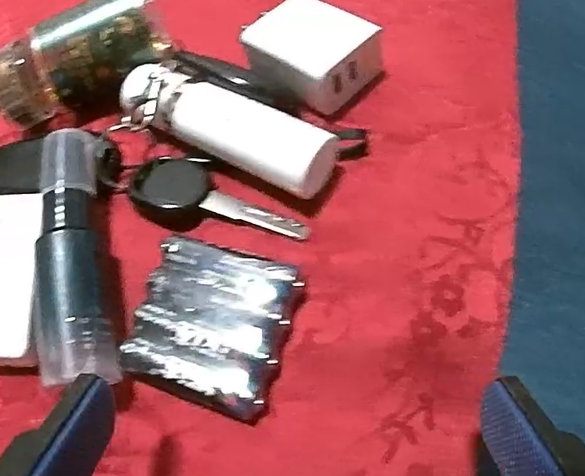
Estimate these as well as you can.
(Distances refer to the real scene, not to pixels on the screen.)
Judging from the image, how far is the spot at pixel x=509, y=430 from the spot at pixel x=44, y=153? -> about 17.1 centimetres
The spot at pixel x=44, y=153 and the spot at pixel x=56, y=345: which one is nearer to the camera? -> the spot at pixel x=56, y=345
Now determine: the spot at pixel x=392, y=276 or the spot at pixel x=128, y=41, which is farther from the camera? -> the spot at pixel x=128, y=41
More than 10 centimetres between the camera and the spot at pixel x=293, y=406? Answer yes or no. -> yes
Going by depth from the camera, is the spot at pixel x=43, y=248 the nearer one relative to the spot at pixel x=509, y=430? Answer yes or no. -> no
